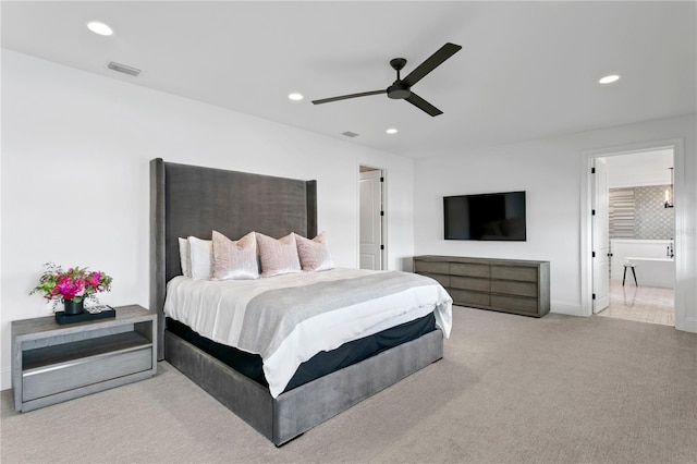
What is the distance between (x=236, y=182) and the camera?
4.00 meters

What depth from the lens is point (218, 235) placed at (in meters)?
3.46

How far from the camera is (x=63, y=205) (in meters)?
2.97

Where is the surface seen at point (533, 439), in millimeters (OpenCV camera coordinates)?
(1076, 1209, 2074)

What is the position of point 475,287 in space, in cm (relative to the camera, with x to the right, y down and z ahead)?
(199, 86, 557)

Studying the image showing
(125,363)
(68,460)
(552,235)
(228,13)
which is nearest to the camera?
(68,460)

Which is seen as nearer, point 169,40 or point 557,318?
point 169,40

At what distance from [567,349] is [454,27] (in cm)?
324

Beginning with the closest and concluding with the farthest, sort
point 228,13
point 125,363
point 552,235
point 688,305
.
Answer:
point 228,13 < point 125,363 < point 688,305 < point 552,235

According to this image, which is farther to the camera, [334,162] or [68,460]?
[334,162]

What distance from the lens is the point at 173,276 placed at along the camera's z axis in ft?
11.3

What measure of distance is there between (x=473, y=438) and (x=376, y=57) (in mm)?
2749

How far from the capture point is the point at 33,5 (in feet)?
7.30

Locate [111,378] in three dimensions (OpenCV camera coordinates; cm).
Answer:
(-181, 112, 272)

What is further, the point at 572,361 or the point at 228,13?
the point at 572,361

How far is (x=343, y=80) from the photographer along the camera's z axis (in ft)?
10.7

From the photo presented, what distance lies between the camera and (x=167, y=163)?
3484 mm

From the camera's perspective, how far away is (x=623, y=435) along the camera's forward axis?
6.95 feet

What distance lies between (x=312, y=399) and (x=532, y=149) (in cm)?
506

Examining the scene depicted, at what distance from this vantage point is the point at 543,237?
540 centimetres

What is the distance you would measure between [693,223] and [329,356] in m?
4.74

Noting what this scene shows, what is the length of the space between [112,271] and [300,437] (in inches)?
91.4

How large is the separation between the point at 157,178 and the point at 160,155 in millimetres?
363
